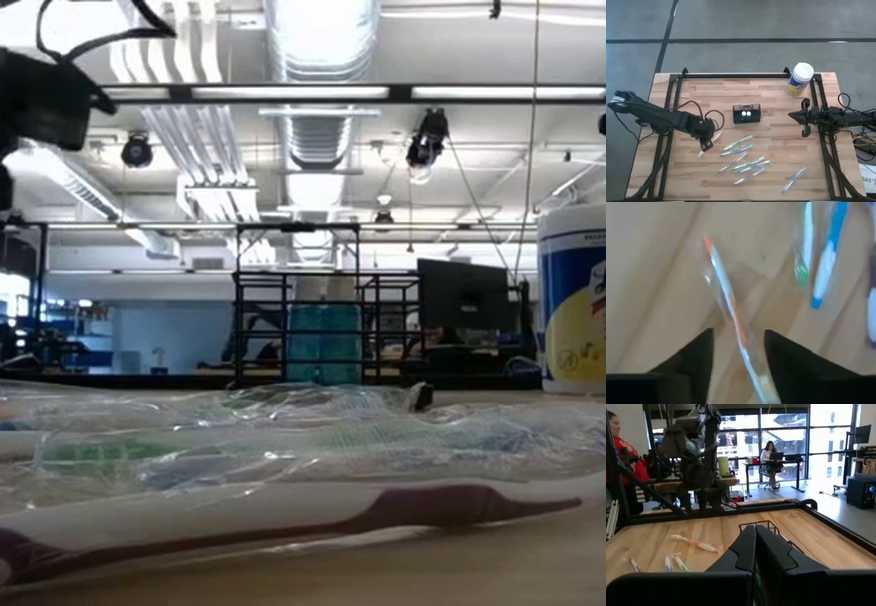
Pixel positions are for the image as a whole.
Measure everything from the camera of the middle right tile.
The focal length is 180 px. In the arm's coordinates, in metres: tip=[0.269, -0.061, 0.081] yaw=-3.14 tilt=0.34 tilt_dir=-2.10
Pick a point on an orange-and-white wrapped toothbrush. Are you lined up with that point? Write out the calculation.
Orange-and-white wrapped toothbrush: at (730, 306)
Spot straight below the gripper: (719, 319)
Error right in the image ≈ 0.012 m
Error up in the image ≈ 0.013 m
Image right, in the arm's axes = (cos(yaw), sin(yaw)) = (cos(-3.14), sin(-3.14)) = (-1.000, -0.002)
Image up, in the arm's axes = (-sin(yaw), cos(yaw)) = (0.002, -1.000)
Move = error right × image right + error up × image up = 0.012 × (-1.000, -0.002) + 0.013 × (0.002, -1.000) = (-0.012, -0.013) m
New position = tip + move = (0.269, -0.061) + (-0.012, -0.013) = (0.257, -0.074) m
Distance to move = √((-0.012)² + (-0.013)²) = 0.018 m
Lined up (within 0.02 m)? 0.018 < 0.02, so yes
